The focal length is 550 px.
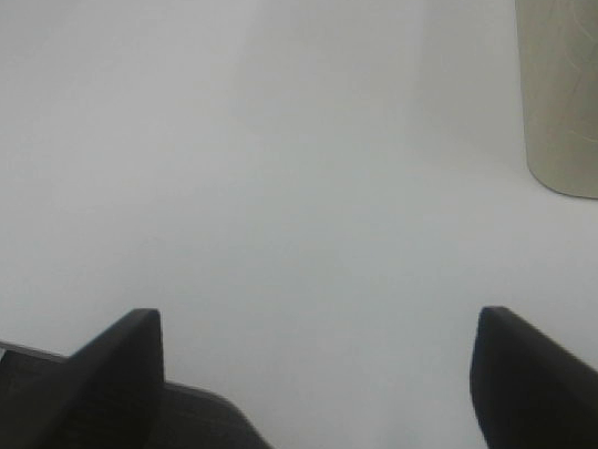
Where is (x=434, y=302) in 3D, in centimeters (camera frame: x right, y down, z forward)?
(8.8, 5.0, 35.9)

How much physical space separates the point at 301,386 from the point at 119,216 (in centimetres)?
17.8

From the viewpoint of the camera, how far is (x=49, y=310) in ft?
1.192

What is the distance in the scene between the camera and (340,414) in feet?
1.060

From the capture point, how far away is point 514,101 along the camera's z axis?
1.496 feet

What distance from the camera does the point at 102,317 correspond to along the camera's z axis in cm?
36.0

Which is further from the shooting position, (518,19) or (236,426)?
(518,19)

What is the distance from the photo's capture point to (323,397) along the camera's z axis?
32.9cm

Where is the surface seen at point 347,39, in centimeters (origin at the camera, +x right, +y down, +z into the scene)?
(4.4, -17.0, 50.4)

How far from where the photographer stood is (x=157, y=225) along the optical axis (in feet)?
1.301

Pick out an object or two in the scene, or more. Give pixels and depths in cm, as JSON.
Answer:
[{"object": "beige bin", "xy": [594, 79], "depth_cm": 31.6}]

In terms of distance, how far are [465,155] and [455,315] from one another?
0.135 meters

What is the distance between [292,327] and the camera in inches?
13.88

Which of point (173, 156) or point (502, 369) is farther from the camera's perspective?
point (173, 156)

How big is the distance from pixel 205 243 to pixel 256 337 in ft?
0.258

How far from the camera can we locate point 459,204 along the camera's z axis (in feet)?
1.315

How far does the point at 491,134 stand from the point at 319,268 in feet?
0.600

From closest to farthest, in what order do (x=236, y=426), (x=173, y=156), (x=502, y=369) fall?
(x=502, y=369)
(x=236, y=426)
(x=173, y=156)
